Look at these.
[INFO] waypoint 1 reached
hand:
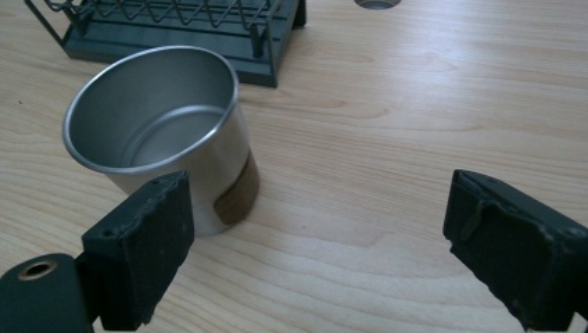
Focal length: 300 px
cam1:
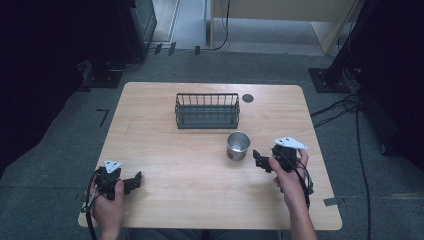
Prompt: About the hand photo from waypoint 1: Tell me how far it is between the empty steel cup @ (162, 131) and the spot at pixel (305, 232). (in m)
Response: 0.103 m

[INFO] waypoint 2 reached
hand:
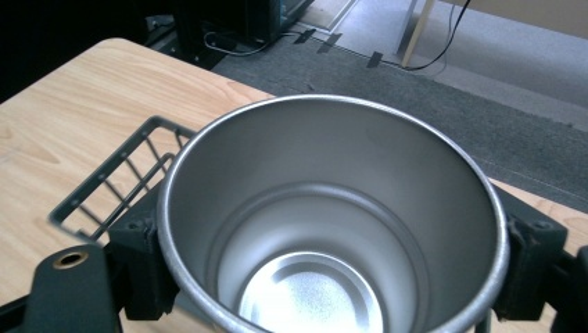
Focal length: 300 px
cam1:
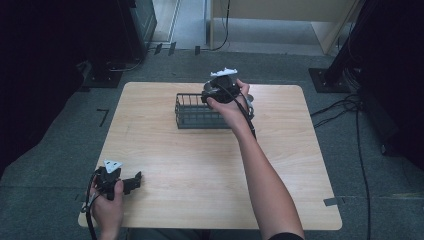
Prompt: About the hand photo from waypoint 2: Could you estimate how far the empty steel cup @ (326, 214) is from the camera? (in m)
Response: 0.116 m

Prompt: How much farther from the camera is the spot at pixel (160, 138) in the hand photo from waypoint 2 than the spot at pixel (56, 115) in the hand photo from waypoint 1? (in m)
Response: 0.070 m

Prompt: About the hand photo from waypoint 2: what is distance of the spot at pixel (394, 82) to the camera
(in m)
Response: 1.409 m

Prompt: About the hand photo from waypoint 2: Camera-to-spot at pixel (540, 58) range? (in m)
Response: 1.563 m

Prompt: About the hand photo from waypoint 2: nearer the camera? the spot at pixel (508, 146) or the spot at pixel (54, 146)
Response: the spot at pixel (54, 146)

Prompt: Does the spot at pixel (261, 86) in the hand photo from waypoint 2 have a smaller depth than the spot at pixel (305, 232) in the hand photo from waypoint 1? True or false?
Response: false

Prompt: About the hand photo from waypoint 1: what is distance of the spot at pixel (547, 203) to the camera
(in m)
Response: 0.176 m

